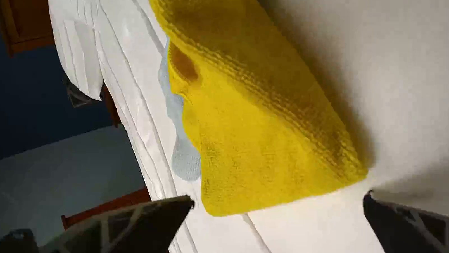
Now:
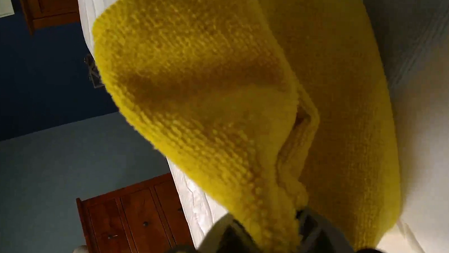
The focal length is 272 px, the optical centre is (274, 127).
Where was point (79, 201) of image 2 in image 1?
[64, 218]
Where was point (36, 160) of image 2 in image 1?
[20, 181]
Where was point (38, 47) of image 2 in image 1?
[17, 71]
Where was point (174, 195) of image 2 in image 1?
hidden
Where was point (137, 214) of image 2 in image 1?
hidden
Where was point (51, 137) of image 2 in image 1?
[34, 158]
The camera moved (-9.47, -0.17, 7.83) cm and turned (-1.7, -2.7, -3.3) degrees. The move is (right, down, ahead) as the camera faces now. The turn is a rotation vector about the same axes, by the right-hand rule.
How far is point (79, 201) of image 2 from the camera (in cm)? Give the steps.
Match in image 1: (64, 218)
Lens distortion: too large to triangulate
Estimated depth ≈ 158.4 cm
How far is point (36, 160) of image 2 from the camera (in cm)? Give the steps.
Match in image 1: (20, 181)
Lens distortion: too large to triangulate
Estimated depth ≈ 206.5 cm
